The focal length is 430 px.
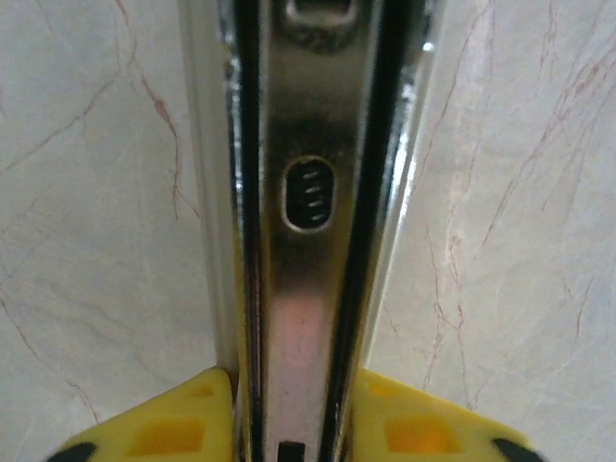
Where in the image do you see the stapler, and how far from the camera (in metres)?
(311, 135), 0.051 metres

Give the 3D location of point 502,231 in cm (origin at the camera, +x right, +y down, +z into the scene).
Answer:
(4.7, 0.0, 10.6)

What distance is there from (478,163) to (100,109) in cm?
8.2

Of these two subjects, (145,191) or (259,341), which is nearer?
(259,341)

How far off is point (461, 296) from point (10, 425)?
0.399 feet

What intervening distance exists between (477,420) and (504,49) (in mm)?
73

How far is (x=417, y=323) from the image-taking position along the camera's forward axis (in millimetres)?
112

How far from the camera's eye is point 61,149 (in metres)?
0.085

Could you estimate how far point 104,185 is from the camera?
0.089 meters

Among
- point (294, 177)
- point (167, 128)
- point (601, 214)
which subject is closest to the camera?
point (294, 177)

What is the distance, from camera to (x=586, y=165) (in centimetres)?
10.3

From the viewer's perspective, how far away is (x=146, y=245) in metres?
0.095

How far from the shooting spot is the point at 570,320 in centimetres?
11.9

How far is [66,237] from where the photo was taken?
3.60 inches

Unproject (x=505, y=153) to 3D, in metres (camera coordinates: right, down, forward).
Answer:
(0.045, -0.018, 0.099)

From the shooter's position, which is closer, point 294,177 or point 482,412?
point 294,177

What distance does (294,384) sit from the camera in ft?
0.236

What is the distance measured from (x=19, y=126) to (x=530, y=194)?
114 millimetres
